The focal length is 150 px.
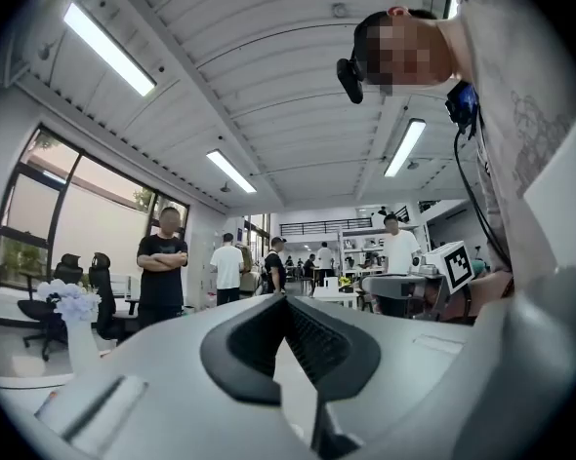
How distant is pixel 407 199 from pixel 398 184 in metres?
0.55

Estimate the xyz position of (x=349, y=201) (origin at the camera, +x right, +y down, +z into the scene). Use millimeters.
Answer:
(1636, -760, 3732)

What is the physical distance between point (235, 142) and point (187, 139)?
2.767 feet

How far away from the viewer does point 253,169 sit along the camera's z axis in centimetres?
231.6

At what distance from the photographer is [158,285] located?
0.91 meters

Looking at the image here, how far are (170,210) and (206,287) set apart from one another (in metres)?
2.50

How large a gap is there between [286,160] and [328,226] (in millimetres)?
3788

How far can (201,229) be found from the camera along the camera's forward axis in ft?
11.67

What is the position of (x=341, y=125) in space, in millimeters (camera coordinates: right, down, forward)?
(735, -1413, 1661)

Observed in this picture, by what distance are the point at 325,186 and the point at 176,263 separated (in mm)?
3236

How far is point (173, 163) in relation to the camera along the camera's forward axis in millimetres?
2183

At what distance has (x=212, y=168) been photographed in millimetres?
2486

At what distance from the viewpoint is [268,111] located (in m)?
1.46

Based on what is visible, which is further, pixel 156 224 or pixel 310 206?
pixel 310 206

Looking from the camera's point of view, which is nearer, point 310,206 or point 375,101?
point 375,101

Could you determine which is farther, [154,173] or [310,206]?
[310,206]

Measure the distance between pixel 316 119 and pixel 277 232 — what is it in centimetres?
460.9

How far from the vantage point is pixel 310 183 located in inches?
127.02

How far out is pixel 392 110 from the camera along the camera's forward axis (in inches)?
46.43

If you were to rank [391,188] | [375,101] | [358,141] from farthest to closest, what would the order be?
[391,188] → [358,141] → [375,101]

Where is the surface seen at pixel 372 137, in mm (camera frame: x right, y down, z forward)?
(1295, -1381, 1822)

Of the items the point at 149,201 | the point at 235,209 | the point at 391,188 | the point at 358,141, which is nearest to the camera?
the point at 358,141

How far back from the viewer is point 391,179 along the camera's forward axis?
2933mm
